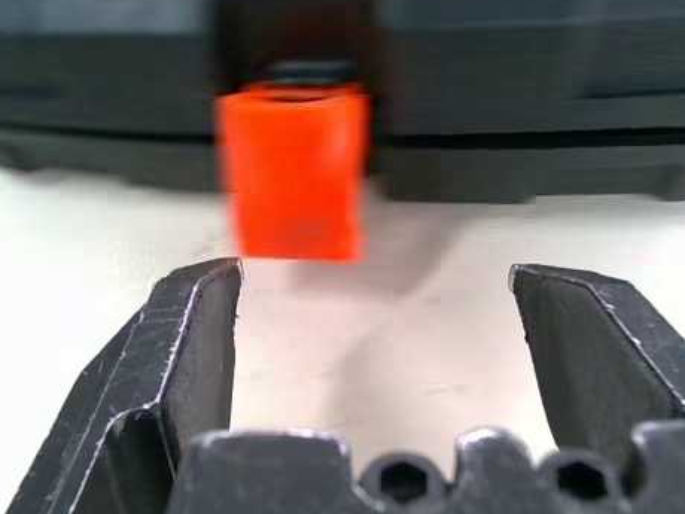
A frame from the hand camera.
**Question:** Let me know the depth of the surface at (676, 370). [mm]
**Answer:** 64

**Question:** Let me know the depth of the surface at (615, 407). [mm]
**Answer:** 71

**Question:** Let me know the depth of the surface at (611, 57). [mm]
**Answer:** 111

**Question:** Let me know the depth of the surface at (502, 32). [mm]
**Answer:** 107

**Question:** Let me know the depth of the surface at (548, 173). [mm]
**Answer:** 139

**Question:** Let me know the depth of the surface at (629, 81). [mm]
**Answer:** 115

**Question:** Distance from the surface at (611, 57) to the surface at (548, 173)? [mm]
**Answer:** 33

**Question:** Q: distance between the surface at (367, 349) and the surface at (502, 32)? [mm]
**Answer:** 70

